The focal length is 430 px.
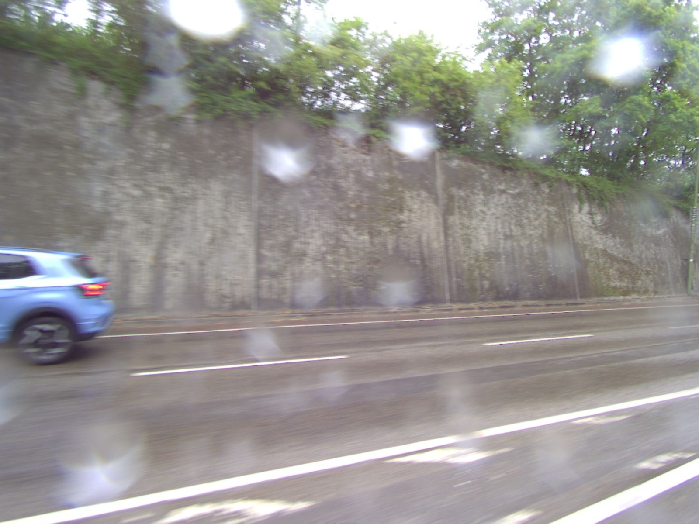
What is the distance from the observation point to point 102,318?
20.9 ft

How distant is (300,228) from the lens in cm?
1166

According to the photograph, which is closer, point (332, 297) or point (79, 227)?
point (79, 227)

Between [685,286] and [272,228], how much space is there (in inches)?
748

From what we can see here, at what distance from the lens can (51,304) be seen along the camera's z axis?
5.93 meters

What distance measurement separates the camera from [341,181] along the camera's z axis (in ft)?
40.8

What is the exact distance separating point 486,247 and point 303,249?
655 cm

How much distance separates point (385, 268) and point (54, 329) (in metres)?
8.44

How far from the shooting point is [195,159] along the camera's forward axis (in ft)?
35.2

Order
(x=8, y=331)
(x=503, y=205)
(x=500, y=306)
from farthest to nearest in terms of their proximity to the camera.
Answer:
(x=503, y=205) → (x=500, y=306) → (x=8, y=331)

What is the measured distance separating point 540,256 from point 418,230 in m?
5.25

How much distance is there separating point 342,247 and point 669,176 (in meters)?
18.9

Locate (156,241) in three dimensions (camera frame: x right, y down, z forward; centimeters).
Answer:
(-447, -46, 999)

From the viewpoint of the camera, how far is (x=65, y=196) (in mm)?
9328

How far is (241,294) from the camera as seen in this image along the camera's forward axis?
10.7 metres

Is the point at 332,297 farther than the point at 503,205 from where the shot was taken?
No

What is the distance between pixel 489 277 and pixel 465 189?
2.96 metres

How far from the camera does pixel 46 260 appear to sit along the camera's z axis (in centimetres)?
610

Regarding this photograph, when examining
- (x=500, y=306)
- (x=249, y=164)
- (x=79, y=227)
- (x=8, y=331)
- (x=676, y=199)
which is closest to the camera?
(x=8, y=331)

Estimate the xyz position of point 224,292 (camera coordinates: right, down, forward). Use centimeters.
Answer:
(-305, 71, 1049)

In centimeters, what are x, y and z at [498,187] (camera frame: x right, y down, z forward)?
(528, -252, 1523)

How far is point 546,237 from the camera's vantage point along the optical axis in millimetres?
15881

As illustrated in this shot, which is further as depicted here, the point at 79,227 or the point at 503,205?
the point at 503,205
